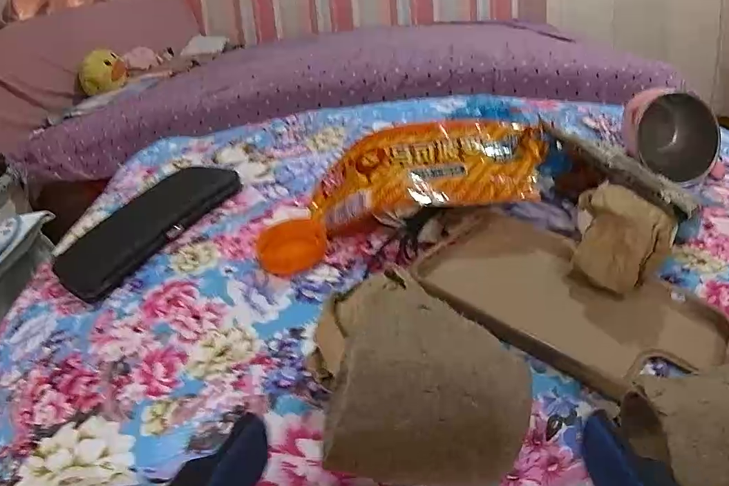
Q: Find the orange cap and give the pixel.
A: (291, 247)
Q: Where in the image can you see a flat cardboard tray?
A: (561, 306)
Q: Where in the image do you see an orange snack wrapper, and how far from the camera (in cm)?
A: (437, 175), 22.4 cm
